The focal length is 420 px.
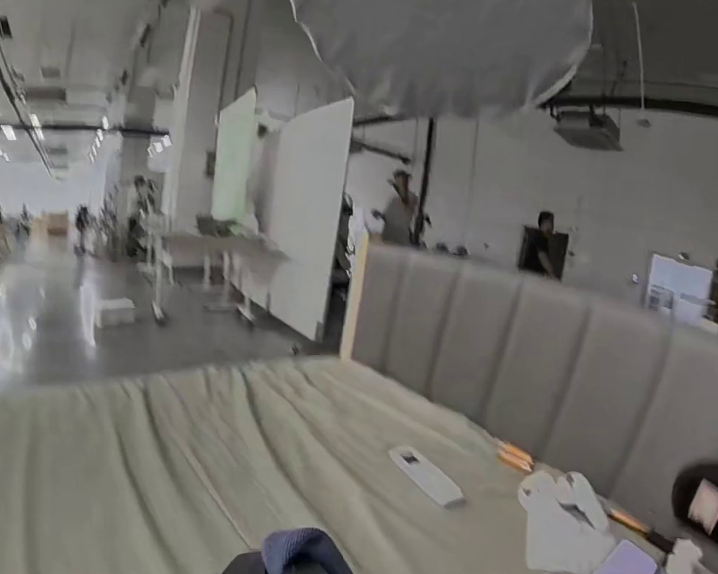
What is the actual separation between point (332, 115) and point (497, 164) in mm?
6172

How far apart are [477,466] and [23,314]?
144.23 inches

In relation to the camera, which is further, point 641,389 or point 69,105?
point 69,105

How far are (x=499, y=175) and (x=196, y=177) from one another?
5.732 metres

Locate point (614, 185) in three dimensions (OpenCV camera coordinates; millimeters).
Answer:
(4371, -1884, 6361)

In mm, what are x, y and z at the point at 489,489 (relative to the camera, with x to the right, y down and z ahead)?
(234, 327, 638)

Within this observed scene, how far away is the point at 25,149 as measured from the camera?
5.438m

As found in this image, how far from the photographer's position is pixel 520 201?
25.651 feet

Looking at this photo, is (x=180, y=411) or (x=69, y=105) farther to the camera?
(x=69, y=105)

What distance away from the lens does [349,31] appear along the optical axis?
3.594 feet

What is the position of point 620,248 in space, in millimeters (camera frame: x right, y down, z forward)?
(4416, -844, 6342)

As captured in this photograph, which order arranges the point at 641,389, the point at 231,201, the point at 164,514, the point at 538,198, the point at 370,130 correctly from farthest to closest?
the point at 370,130 > the point at 538,198 > the point at 231,201 > the point at 641,389 > the point at 164,514

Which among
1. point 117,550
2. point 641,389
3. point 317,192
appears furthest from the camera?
point 317,192

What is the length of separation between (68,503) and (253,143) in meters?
3.828

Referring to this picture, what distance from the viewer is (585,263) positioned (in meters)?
6.858

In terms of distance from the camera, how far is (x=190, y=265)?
5.319 m

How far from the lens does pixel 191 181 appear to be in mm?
5495

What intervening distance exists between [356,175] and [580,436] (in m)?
9.405

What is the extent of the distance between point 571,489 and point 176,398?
77.2cm

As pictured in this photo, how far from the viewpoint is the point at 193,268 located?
5.314m

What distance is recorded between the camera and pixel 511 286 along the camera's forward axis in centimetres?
84.8

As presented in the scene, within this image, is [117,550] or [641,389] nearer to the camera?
[117,550]

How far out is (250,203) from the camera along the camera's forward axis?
152.09 inches
